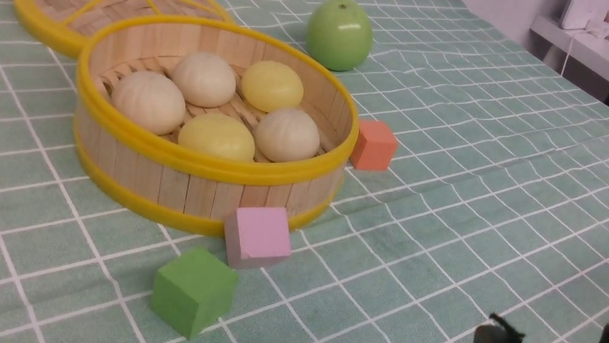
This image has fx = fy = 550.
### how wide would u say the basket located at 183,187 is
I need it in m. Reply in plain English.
Somewhere near 0.200 meters.

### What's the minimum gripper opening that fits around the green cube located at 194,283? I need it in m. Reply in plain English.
My estimate is 0.049 meters.

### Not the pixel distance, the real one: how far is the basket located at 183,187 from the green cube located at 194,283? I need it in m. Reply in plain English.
About 0.083 meters apart.

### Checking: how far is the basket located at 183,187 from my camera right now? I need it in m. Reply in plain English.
It's about 0.376 meters away.

